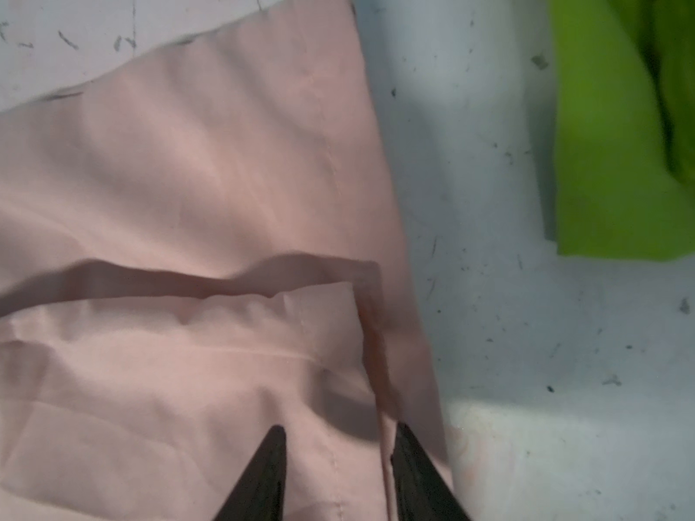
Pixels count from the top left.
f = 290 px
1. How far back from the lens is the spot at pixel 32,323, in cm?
10.3
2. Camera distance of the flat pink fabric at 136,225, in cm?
10.4
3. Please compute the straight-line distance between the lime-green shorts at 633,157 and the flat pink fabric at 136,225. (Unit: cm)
15.8
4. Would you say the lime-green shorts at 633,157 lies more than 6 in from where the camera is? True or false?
False
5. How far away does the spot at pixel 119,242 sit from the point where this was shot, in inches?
4.1
